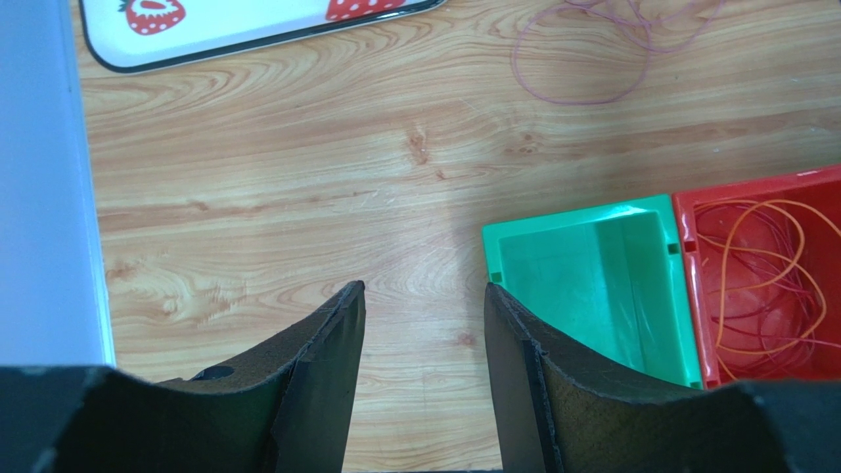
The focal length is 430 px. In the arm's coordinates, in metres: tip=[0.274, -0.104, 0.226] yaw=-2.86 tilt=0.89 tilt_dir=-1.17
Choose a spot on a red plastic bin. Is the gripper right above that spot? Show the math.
Red plastic bin: pixel (810, 188)
Going straight down, the gripper lands at: (462, 263)
Gap right in the picture: about 0.231 m
Gap up in the picture: about 0.057 m
Picture right, in the arm's axes = (cos(yaw), sin(yaw)) = (cos(-2.86), sin(-2.86)) = (-0.961, -0.278)
Picture up, in the arm's axes = (-sin(yaw), cos(yaw)) = (0.278, -0.961)
Move = gap right * picture right + gap up * picture up = 0.231 * (-0.961, -0.278) + 0.057 * (0.278, -0.961) = (-0.206, -0.119) m
New position = tip + move = (0.274, -0.104) + (-0.206, -0.119) = (0.068, -0.223) m
Length of the move = sqrt((-0.206)^2 + (-0.119)^2) = 0.238 m
Lined up (within 0.02 m)? 0.238 >= 0.02, so no
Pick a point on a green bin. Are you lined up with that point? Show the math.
Green bin: pixel (588, 261)
Going straight down, the gripper lands at: (462, 263)
Gap right in the picture: about 0.103 m
Gap up in the picture: about 0.004 m
Picture right, in the arm's axes = (cos(yaw), sin(yaw)) = (cos(-2.86), sin(-2.86)) = (-0.961, -0.278)
Picture up, in the arm's axes = (-sin(yaw), cos(yaw)) = (0.278, -0.961)
Move = gap right * picture right + gap up * picture up = 0.103 * (-0.961, -0.278) + 0.004 * (0.278, -0.961) = (-0.098, -0.032) m
New position = tip + move = (0.274, -0.104) + (-0.098, -0.032) = (0.176, -0.136) m
Length of the move = sqrt((-0.098)^2 + (-0.032)^2) = 0.103 m
Lined up (within 0.02 m)? 0.103 >= 0.02, so no
